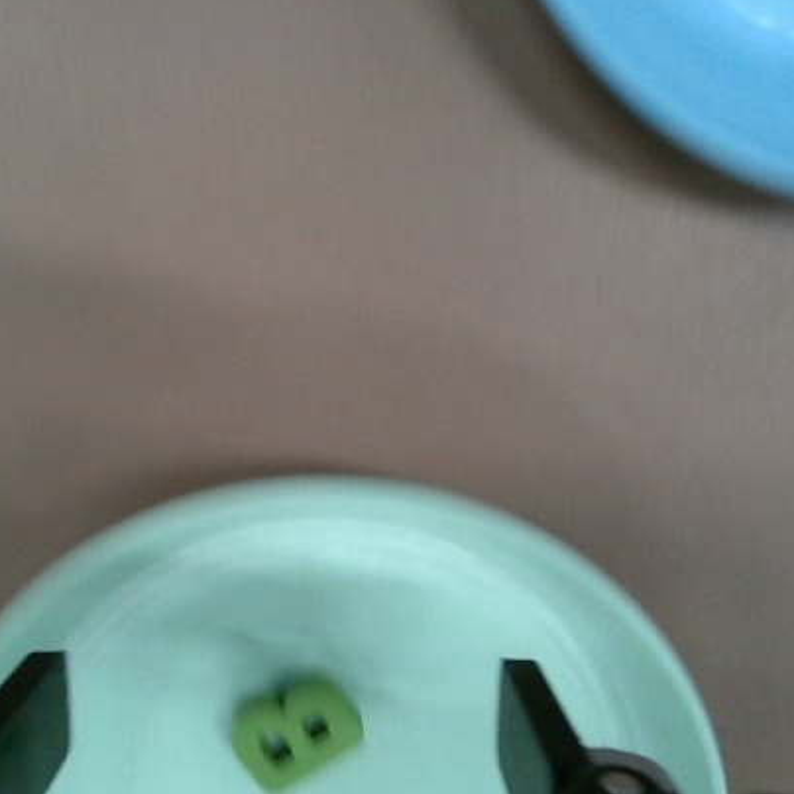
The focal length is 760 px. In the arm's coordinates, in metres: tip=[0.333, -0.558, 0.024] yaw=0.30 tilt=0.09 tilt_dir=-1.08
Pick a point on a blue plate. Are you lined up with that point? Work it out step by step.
Blue plate: at (787, 52)
Where the gripper would land: (290, 627)
Error right in the image ≈ 0.119 m
Error up in the image ≈ 0.138 m
Image right, in the arm's axes = (cos(yaw), sin(yaw)) = (cos(0.30), sin(0.30)) = (0.955, 0.296)
Image up, in the arm's axes = (-sin(yaw), cos(yaw)) = (-0.296, 0.955)
Move = error right × image right + error up × image up = 0.119 × (0.955, 0.296) + 0.138 × (-0.296, 0.955) = (0.073, 0.167) m
Target = tip + move = (0.333, -0.558) + (0.073, 0.167) = (0.406, -0.391) m
Length of the move = √(0.073² + 0.167²) = 0.182 m
Lined up (within 0.02 m)? 0.182 ≥ 0.02, so no
